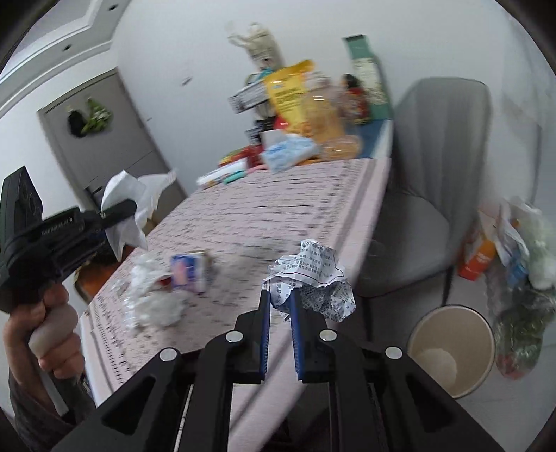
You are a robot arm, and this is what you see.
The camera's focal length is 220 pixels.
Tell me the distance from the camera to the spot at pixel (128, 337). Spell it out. Two hundred eighty millimetres.
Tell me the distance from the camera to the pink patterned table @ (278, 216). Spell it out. Three hundred ninety-five millimetres.
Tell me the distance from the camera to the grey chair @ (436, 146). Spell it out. Five hundred forty-five millimetres.
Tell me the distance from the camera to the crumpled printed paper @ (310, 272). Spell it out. One hundred twenty-seven millimetres.
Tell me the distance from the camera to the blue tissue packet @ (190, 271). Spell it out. Three hundred five millimetres.
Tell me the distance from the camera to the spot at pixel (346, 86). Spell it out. Six hundred twenty-four millimetres.
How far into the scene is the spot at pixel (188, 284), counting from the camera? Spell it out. Three hundred four millimetres.
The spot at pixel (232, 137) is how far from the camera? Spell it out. One thousand two hundred fifty-six millimetres.
